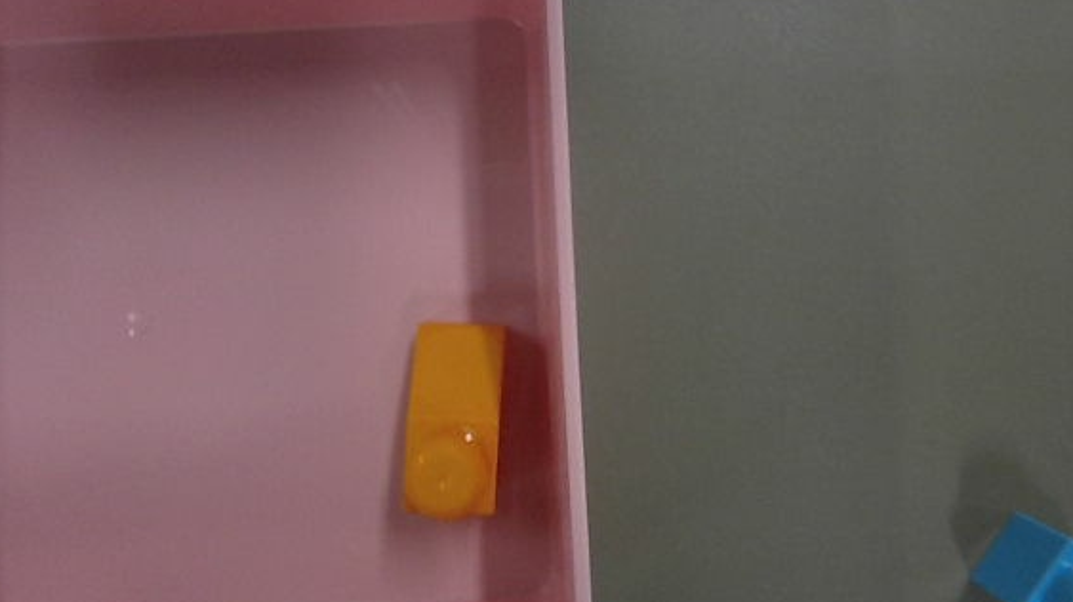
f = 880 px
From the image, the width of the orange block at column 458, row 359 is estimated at 3.0 cm.
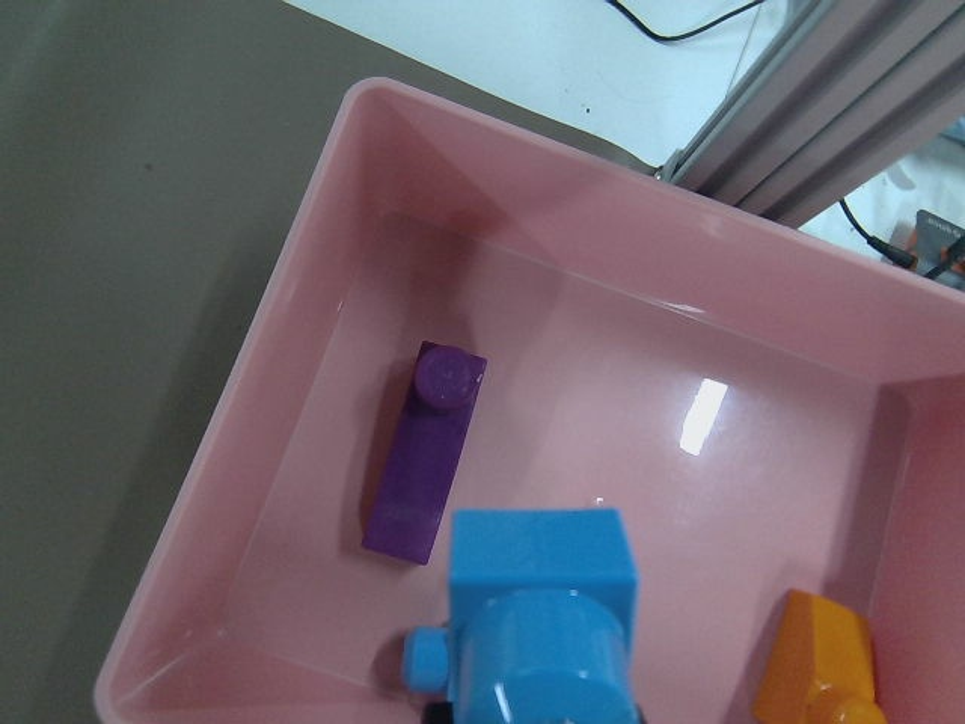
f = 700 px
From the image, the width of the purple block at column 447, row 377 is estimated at 3.0 cm.
